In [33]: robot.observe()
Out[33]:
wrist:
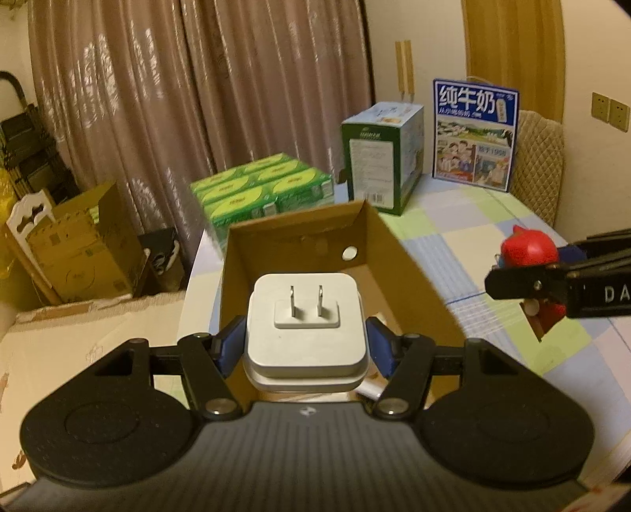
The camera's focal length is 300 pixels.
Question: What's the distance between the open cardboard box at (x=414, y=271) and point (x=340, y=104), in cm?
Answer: 135.7 cm.

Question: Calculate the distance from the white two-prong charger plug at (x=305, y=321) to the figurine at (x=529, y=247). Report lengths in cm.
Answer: 13.6 cm.

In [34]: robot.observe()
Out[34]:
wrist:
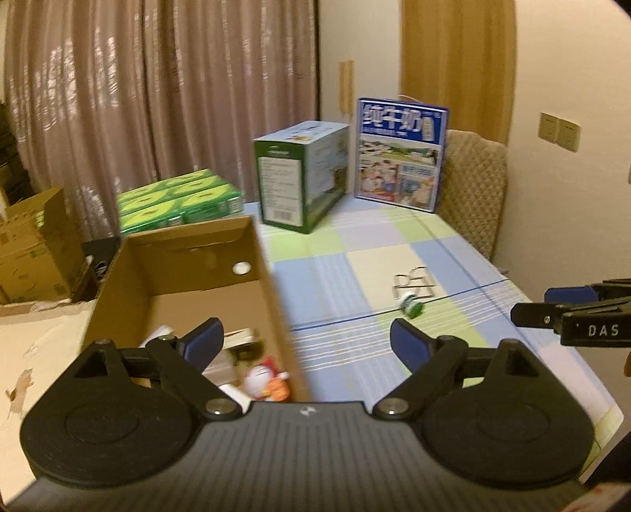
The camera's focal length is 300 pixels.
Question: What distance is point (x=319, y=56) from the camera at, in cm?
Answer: 128.7 cm.

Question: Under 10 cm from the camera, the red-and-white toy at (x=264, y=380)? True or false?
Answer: False.

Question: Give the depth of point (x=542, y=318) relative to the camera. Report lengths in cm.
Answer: 15.8 cm.

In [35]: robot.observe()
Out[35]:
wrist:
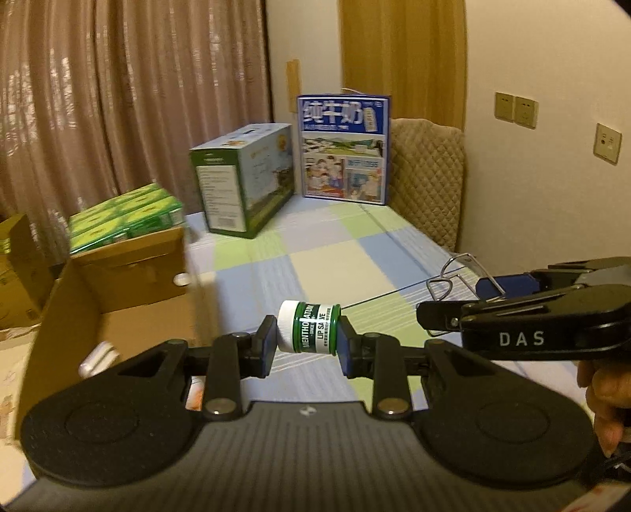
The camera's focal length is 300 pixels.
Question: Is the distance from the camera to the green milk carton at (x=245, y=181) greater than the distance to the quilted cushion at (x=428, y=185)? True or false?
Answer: False.

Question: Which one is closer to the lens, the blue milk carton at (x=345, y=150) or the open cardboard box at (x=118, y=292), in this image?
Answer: The open cardboard box.

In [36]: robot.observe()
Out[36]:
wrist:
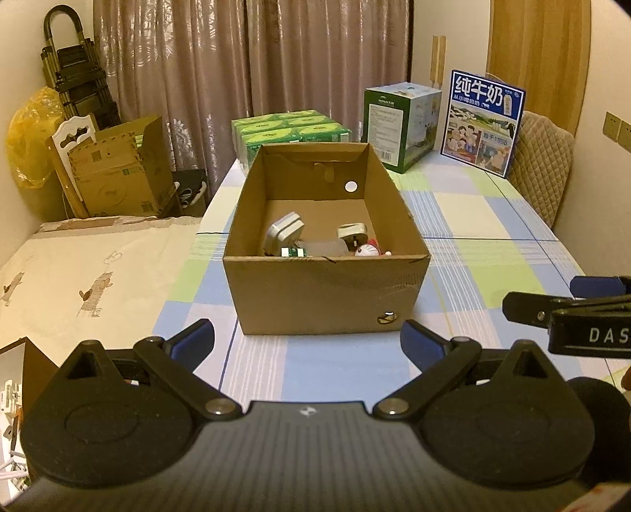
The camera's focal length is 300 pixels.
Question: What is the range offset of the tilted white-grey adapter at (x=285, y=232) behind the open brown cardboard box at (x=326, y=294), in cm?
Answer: 13.1 cm.

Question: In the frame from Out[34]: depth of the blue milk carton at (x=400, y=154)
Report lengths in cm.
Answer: 69.7 cm.

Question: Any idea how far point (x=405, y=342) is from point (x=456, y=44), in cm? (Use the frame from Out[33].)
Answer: 90.5 cm.

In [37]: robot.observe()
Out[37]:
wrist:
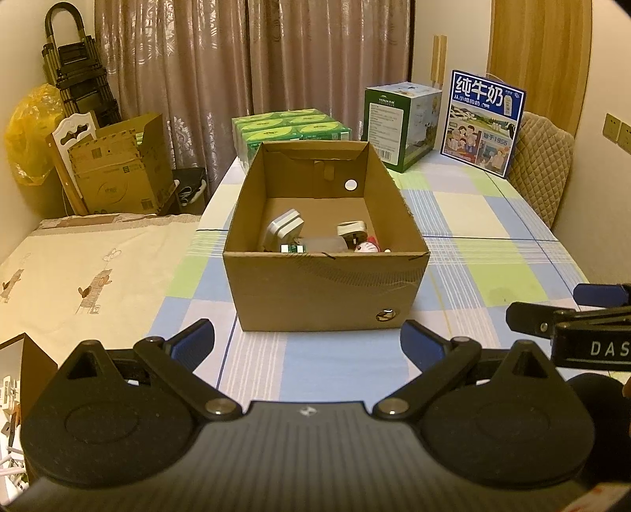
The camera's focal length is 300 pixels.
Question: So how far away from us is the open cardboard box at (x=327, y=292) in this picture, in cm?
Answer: 31.8 cm.

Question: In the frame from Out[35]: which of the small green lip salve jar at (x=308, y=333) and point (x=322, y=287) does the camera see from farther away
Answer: Point (x=322, y=287).

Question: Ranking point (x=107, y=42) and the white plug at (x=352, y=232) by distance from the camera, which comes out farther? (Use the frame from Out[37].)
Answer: Point (x=107, y=42).

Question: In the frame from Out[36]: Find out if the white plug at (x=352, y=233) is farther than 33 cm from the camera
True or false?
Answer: True.

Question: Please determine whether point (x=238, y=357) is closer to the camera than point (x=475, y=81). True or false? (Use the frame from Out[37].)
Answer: True.

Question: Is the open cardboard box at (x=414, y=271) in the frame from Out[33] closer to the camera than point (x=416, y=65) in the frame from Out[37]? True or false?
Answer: True.

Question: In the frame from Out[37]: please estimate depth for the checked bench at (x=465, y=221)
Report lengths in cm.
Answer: 56.6 cm.

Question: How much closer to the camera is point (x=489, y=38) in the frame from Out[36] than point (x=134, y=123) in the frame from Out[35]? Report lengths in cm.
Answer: 59.8 cm.

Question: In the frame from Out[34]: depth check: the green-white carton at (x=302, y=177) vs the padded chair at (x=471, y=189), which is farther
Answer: The padded chair.

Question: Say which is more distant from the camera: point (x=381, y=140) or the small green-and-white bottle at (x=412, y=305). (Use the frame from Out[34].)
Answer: Point (x=381, y=140).

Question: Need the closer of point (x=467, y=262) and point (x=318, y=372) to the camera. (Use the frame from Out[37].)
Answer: Point (x=318, y=372).

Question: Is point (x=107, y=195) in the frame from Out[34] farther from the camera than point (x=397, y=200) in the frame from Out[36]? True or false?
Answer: True.

